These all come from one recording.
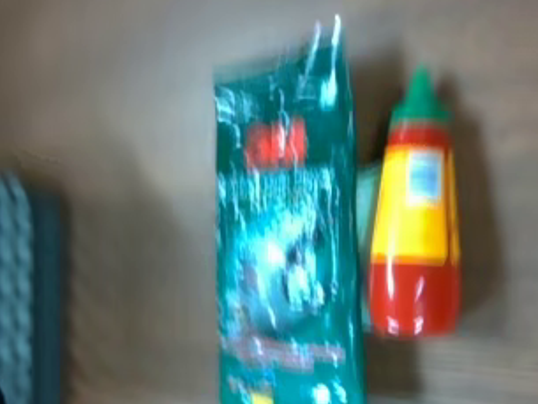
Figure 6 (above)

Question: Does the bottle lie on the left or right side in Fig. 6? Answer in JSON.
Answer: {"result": "right"}

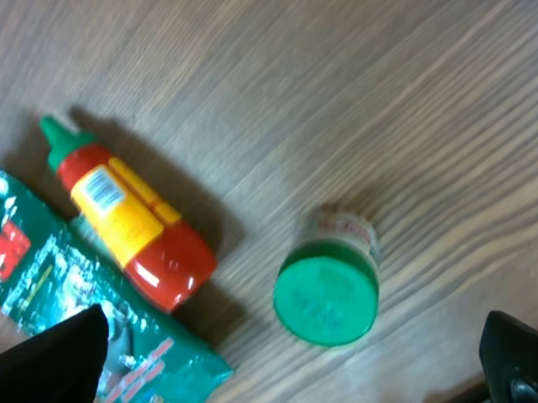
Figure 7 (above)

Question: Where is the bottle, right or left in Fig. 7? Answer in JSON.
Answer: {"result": "left"}

